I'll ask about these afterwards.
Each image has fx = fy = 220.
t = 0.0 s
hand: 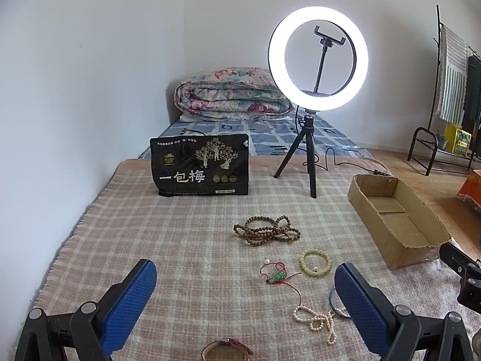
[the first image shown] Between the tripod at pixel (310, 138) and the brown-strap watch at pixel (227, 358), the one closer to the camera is the brown-strap watch.
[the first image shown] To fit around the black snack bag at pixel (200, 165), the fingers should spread fourteen centimetres.
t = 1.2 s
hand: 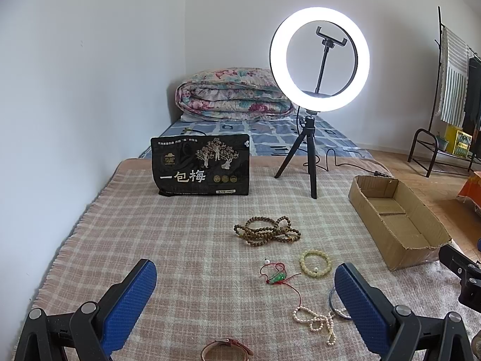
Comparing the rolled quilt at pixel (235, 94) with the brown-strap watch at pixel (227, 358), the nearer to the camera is the brown-strap watch.
